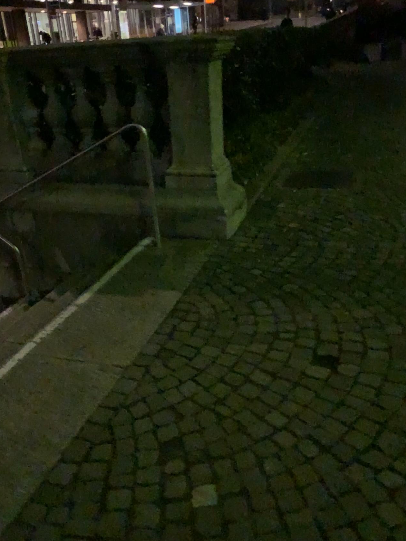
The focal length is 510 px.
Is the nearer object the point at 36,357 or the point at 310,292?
the point at 36,357

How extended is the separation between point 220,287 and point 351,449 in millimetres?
1500

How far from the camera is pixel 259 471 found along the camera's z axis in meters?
1.86

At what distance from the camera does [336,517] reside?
1.64m

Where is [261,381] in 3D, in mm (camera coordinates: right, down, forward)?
(268, 508, 2332)

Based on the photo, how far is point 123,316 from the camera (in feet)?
9.68

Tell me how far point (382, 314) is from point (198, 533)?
1614mm

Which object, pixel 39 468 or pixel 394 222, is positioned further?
pixel 394 222

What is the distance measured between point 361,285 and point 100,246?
2214 mm

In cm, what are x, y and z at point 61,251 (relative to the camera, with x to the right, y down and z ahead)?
(-124, -17, 446)

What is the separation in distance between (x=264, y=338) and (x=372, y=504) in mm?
1097

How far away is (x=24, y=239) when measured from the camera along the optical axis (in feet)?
14.9

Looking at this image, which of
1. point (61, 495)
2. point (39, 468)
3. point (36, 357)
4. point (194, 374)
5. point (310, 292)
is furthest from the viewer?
point (310, 292)

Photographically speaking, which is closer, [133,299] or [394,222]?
[133,299]

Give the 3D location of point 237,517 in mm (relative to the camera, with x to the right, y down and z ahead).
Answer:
(114, 812, 1685)

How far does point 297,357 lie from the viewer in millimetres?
2479

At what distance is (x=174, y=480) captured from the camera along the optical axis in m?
1.84

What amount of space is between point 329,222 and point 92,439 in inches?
109

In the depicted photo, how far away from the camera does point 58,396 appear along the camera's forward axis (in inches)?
91.2

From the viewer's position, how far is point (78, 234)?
14.3ft

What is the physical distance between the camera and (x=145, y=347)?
2640mm

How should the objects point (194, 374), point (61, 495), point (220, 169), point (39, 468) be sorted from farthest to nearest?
point (220, 169) > point (194, 374) > point (39, 468) > point (61, 495)

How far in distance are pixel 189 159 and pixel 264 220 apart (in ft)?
2.78
